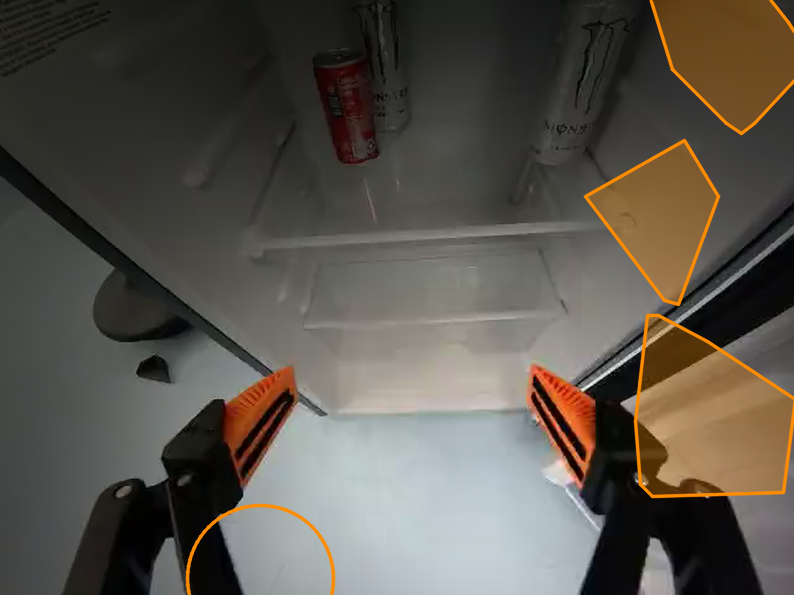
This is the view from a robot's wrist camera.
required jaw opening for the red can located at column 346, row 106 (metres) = 0.054
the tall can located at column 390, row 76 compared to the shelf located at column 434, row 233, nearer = shelf
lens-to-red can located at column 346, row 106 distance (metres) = 0.312
